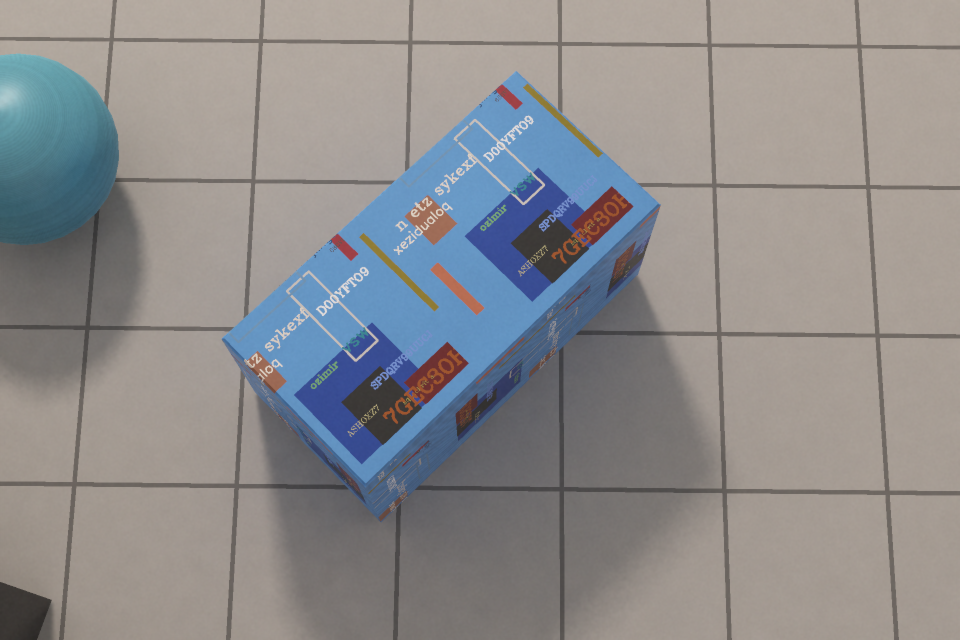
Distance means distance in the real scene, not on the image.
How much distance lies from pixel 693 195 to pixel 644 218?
0.087 meters

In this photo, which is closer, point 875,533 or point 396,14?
point 875,533

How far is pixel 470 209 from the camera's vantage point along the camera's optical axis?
48.5cm

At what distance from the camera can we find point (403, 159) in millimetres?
570

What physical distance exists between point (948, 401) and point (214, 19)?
30.9cm

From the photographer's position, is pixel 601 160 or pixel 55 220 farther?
pixel 55 220

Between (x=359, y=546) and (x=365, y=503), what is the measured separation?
0.019 meters

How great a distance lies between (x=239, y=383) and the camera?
54.7 centimetres

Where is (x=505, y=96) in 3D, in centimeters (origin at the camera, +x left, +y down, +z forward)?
(-0.8, -7.3, 49.5)

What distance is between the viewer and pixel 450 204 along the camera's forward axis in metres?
0.485

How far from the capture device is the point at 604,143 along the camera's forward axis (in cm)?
57.2

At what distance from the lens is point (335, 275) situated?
47.9 centimetres

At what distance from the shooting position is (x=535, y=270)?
18.86 inches

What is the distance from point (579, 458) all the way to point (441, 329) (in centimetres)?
9.3

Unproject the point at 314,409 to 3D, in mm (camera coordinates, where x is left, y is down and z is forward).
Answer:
(51, 27, 467)

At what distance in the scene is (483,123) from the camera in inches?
19.39

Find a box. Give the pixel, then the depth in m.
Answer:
[446,294], 0.477 m

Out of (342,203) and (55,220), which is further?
(342,203)
